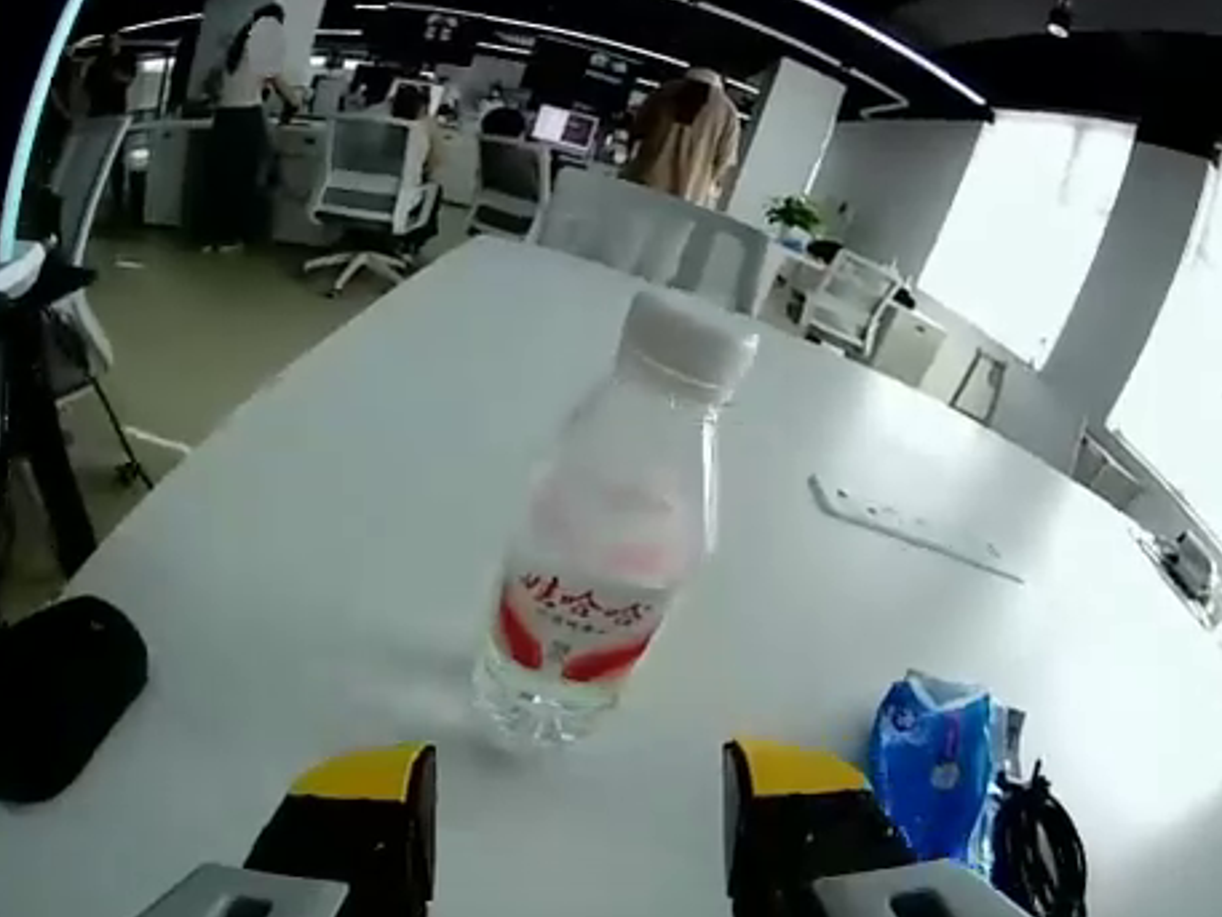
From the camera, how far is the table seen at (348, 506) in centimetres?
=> 28.7
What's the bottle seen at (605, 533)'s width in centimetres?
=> 4.6
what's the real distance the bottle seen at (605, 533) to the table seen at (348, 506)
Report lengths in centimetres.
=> 19.7
